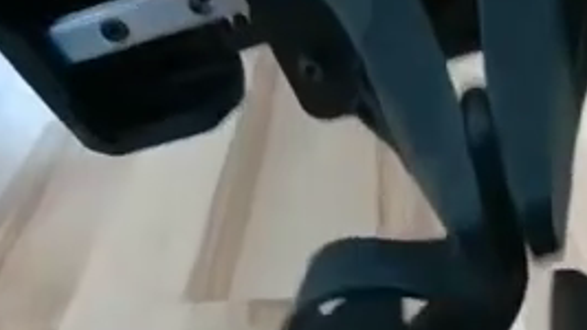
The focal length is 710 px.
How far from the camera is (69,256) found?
0.314 m

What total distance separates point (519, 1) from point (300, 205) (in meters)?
0.230

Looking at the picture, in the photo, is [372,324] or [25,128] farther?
[25,128]

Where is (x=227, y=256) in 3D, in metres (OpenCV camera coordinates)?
(-0.026, 0.037, 0.300)

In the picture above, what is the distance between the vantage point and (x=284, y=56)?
141mm

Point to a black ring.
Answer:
(427,291)

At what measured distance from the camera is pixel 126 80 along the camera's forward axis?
17.3cm

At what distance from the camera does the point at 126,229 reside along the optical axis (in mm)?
321

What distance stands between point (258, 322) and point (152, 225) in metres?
0.077

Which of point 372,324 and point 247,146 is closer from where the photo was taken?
point 372,324

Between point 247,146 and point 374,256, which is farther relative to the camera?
point 247,146

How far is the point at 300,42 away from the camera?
0.138 meters

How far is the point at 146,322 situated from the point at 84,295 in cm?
3.1

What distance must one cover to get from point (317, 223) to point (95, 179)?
0.370 feet

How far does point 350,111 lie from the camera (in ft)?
0.484

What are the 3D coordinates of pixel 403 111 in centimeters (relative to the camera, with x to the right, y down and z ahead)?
(1.4, -0.7, 9.2)

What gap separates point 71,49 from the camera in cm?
15.7

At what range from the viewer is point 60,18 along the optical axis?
15.6 cm
